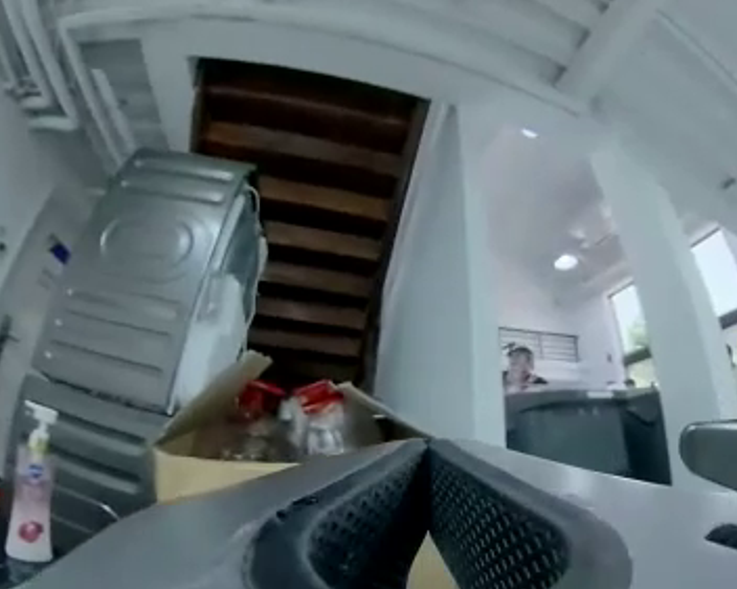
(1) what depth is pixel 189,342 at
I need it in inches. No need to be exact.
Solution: 34 in
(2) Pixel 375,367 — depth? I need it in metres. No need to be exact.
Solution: 2.64 m
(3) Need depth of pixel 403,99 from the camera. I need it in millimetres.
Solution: 1662 mm
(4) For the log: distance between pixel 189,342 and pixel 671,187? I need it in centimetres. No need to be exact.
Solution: 306 cm
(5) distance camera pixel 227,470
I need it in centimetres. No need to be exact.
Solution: 48 cm
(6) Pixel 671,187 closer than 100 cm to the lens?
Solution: no
